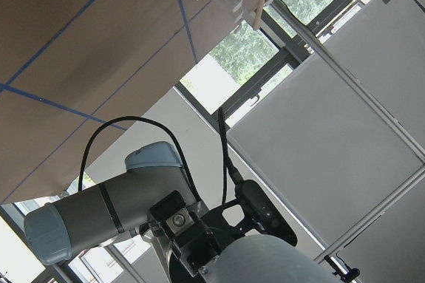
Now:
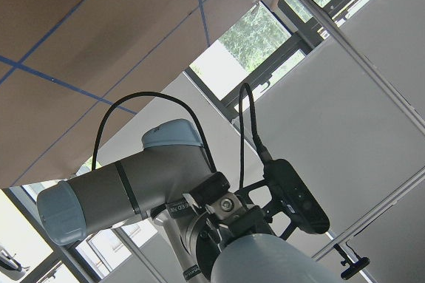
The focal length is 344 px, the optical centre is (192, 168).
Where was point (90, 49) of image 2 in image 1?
[77, 69]
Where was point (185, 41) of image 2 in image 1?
[172, 58]
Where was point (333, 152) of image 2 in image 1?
[323, 164]
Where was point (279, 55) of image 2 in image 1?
[268, 69]
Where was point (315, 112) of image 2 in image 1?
[305, 125]
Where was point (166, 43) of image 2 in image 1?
[154, 62]
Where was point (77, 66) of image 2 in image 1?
[65, 86]
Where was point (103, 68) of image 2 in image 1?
[91, 87]
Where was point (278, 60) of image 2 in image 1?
[267, 73]
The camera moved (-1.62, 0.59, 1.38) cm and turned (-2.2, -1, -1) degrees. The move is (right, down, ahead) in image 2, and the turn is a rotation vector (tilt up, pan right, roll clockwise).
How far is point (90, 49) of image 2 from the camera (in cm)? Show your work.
Same point in image 1: (77, 69)
Lens distortion: small
With the camera's turn undone = (77, 69) rotated by (2.2, 1, 1) degrees = (84, 53)
Disparity in x = 84 - 90 = -6 px, too small to triangulate
Depth by eye ≈ 74.9 cm
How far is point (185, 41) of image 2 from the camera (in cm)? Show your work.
Same point in image 1: (172, 58)
Lens distortion: small
With the camera's turn undone = (172, 58) rotated by (2.2, 1, 1) degrees = (180, 43)
Disparity in x = 180 - 185 = -5 px, too small to triangulate
Depth by eye ≈ 112.2 cm
